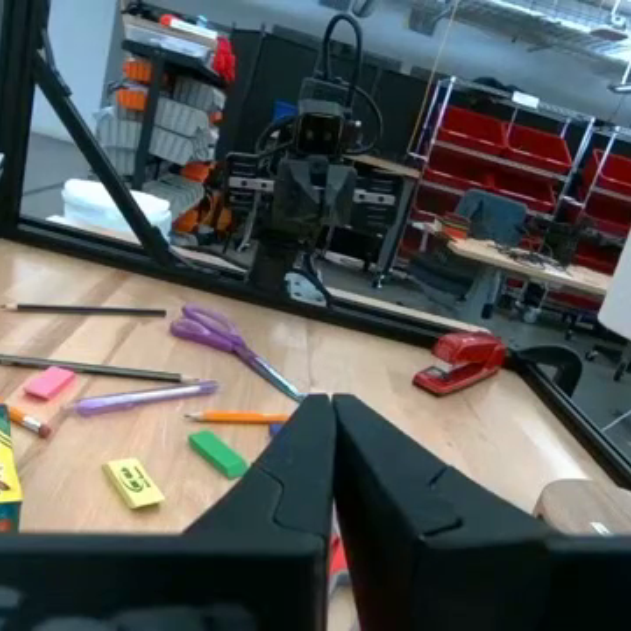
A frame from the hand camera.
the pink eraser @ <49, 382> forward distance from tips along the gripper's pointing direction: 29 cm
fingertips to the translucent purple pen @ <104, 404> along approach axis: 28 cm
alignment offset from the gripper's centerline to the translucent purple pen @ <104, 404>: Left: 14 cm / down: 16 cm
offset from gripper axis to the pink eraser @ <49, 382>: Left: 18 cm / down: 15 cm
